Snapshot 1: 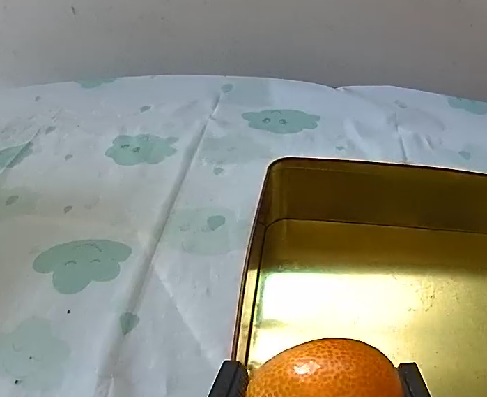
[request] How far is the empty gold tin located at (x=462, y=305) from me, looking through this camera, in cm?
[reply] 21.6 centimetres
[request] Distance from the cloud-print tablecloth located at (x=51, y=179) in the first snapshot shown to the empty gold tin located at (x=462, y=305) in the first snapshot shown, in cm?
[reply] 31.8 centimetres
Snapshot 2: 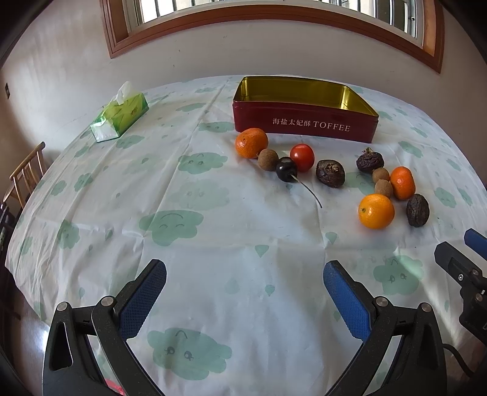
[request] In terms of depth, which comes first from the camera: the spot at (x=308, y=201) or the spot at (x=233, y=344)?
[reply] the spot at (x=233, y=344)
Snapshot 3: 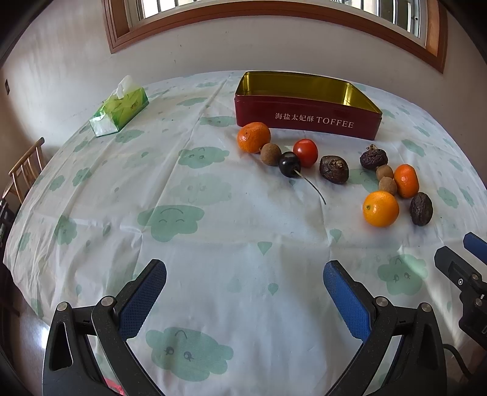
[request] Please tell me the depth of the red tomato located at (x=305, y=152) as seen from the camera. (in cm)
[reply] 19.0 centimetres
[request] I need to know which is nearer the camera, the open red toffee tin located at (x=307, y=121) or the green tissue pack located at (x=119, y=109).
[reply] the open red toffee tin
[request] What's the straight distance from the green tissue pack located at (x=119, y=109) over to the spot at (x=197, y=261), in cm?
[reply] 36.9 centimetres
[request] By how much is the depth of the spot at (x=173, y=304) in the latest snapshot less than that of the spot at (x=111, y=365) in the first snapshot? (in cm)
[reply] 7.6 centimetres
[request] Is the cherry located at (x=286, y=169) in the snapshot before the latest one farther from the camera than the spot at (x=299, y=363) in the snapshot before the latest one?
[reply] yep
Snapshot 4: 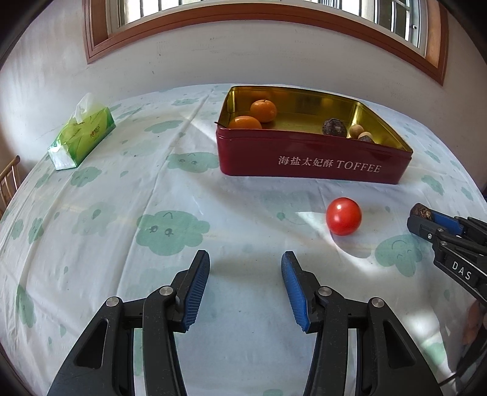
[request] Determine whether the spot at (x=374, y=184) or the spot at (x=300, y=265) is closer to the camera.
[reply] the spot at (x=300, y=265)
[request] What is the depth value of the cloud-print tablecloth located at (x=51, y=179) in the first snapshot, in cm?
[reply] 33.3 centimetres
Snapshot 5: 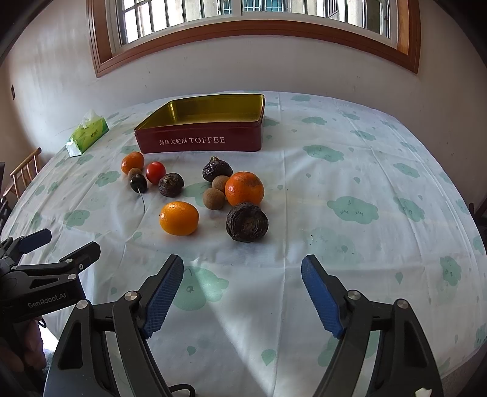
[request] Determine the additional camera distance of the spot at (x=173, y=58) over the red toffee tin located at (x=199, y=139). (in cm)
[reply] 27.9 centimetres
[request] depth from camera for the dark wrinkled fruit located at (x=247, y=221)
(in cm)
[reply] 17.1 centimetres
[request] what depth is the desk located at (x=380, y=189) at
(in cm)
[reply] 22.1 centimetres
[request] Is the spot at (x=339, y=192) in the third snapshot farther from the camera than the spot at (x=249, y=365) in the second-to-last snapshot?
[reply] yep
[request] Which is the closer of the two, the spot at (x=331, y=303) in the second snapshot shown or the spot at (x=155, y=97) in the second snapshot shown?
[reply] the spot at (x=331, y=303) in the second snapshot shown
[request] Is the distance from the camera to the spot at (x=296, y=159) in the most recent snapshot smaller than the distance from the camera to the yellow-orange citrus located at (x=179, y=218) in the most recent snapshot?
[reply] nope
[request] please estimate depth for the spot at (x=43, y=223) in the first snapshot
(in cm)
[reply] 29.3 centimetres
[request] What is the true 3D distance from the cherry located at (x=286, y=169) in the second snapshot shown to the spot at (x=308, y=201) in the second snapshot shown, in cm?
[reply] 4.0 centimetres
